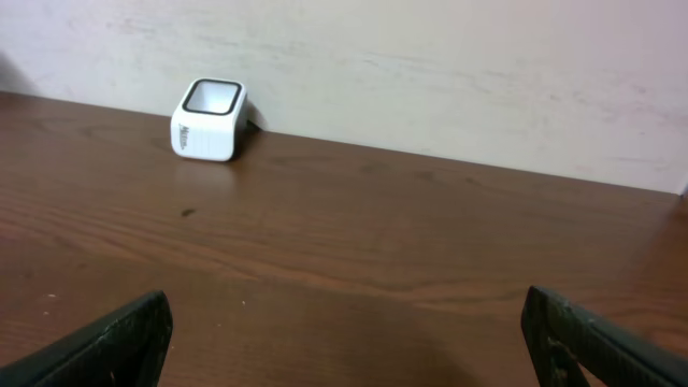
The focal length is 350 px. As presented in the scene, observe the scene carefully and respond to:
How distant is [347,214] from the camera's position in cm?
42.7

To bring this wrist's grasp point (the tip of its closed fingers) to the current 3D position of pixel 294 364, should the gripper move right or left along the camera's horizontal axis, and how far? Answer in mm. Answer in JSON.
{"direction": "left", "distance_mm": 34}

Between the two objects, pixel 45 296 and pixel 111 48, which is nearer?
pixel 45 296

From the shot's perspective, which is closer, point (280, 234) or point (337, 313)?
point (337, 313)

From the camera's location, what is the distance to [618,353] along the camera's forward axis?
0.06m

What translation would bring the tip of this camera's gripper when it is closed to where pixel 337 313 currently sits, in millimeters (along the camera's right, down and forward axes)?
(-3, 68, 201)

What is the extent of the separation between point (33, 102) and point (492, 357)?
792mm

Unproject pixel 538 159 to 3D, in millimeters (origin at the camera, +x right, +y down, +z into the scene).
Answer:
(336, -55, 591)

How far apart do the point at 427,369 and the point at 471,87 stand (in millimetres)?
435

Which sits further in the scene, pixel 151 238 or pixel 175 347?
pixel 151 238

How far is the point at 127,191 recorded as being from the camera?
413 millimetres

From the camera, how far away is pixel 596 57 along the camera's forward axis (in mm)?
506

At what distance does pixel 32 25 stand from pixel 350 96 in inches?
21.20

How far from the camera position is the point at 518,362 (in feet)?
0.90

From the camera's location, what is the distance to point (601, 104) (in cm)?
53.7

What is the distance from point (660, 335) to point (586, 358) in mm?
357

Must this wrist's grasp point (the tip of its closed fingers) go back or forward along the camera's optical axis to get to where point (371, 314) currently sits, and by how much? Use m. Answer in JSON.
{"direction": "forward", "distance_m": 0.204}

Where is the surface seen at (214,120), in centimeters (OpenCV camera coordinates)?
(-17.2, -9.7, 47.5)

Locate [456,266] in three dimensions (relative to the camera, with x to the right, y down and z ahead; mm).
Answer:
(122, 78, 367)

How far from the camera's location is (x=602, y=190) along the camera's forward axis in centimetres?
57.2

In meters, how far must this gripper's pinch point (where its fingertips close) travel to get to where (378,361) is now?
0.19

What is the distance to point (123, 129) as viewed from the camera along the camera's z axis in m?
0.56

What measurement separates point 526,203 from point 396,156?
0.691 feet

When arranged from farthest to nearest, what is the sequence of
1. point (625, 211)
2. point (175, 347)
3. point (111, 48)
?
point (111, 48)
point (625, 211)
point (175, 347)

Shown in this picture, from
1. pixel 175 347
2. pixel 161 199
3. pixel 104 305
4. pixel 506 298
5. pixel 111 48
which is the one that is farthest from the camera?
pixel 111 48

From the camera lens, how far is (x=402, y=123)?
585 millimetres

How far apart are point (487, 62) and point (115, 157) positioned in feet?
1.82
